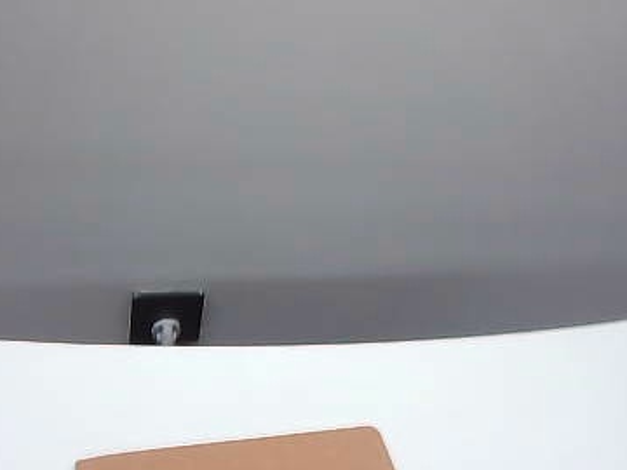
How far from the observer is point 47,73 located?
29.81 inches

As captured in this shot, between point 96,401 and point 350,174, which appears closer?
point 96,401

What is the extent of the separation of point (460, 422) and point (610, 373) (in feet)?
0.440

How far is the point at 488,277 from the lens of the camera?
1.080 meters

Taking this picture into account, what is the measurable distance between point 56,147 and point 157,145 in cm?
10.2

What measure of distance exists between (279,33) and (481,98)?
0.250 metres

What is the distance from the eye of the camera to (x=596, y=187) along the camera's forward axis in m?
1.013

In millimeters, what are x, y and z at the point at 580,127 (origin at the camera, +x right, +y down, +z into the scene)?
(318, -128, 940)

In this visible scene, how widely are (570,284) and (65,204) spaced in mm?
694

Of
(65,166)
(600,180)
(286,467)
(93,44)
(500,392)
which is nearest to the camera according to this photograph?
(286,467)

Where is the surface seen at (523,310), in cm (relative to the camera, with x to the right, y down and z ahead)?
(30.0, 10.8, 114.0)

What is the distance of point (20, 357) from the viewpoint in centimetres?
50.6

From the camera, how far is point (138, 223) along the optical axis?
90.0 centimetres

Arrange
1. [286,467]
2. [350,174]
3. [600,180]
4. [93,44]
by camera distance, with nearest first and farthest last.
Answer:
1. [286,467]
2. [93,44]
3. [350,174]
4. [600,180]

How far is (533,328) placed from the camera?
1169 mm

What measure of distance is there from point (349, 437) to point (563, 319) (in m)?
0.761

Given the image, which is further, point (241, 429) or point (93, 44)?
point (93, 44)

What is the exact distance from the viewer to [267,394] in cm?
51.3

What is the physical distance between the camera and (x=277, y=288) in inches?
39.81

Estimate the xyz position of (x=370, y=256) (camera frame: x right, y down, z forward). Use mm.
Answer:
(72, 28, 1010)

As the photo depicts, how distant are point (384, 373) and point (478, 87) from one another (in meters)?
0.439

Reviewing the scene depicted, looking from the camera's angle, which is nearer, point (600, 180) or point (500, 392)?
point (500, 392)

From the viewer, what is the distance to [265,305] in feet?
3.372
